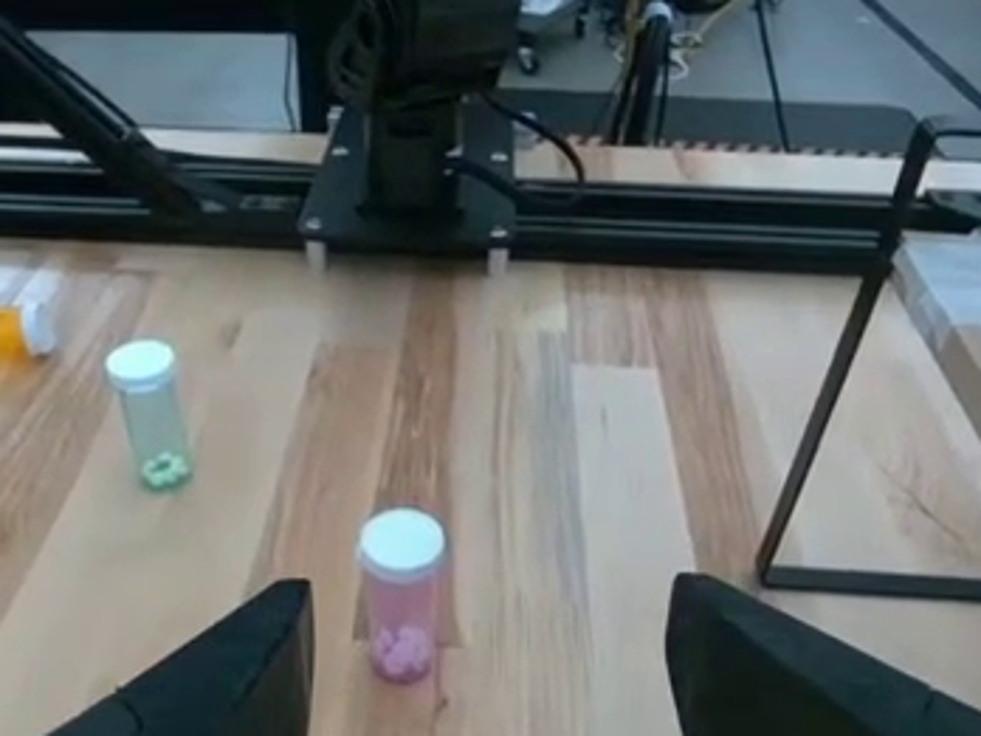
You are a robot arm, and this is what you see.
[request] If a person looks straight into the lens, is the small orange bottle at [7, 331] on their left side relative to the pink medicine bottle at [401, 537]?
[reply] No
[request] Suppose the left side of the image were blacked out. Would the small orange bottle at [7, 331] be hidden?
[reply] Yes
